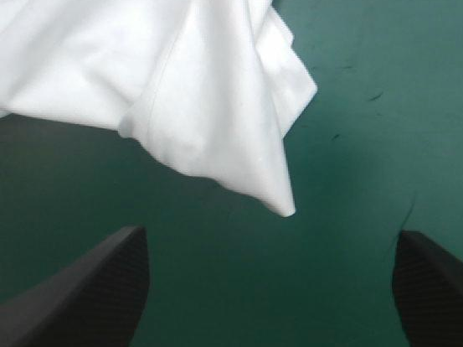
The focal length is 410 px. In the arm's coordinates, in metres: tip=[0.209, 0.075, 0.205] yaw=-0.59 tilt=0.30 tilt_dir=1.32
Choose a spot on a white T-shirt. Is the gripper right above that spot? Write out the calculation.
White T-shirt: pixel (172, 57)
Spot straight below the gripper: (291, 184)
Gap right in the picture ≈ -0.073 m
Gap up in the picture ≈ 0.075 m
Picture right, in the arm's axes = (cos(yaw), sin(yaw)) = (cos(-0.59), sin(-0.59)) = (0.831, -0.556)
Picture up, in the arm's axes = (-sin(yaw), cos(yaw)) = (0.556, 0.831)
Move = gap right × picture right + gap up × picture up = -0.073 × (0.831, -0.556) + 0.075 × (0.556, 0.831) = (-0.019, 0.103) m
Goal = tip + move = (0.209, 0.075) + (-0.019, 0.103) = (0.190, 0.178) m
Length of the move = √((-0.019)² + 0.103²) = 0.105 m
Lined up (within 0.02 m)? 0.105 ≥ 0.02, so no
